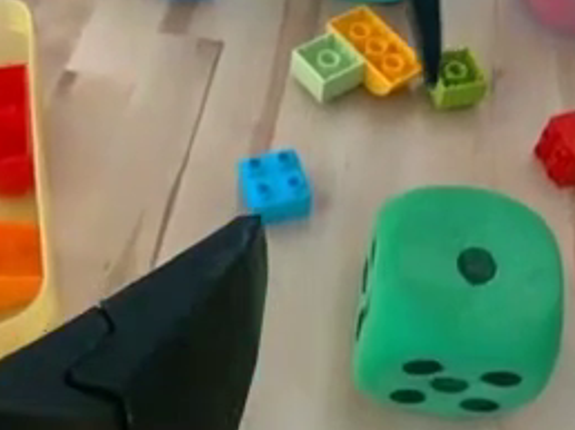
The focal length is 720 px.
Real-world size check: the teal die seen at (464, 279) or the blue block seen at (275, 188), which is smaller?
the blue block

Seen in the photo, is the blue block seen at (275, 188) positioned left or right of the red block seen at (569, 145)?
left

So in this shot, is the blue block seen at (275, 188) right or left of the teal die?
left

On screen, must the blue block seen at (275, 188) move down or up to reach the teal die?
down

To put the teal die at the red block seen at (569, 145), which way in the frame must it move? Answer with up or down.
up

